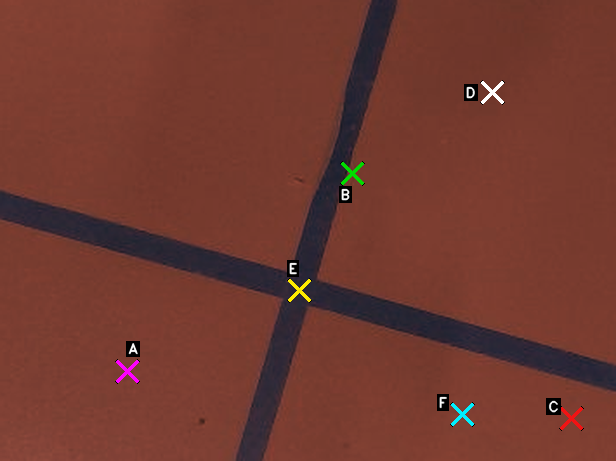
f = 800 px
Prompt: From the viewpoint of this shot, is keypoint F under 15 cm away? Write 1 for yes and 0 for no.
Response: 0

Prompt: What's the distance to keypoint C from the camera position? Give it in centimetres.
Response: 30.9

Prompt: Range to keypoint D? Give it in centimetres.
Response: 30.6

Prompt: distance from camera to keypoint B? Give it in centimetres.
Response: 30.0

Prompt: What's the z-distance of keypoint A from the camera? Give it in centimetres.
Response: 29.0

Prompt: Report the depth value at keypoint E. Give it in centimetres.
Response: 29.8

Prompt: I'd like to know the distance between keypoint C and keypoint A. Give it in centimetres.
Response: 17.0

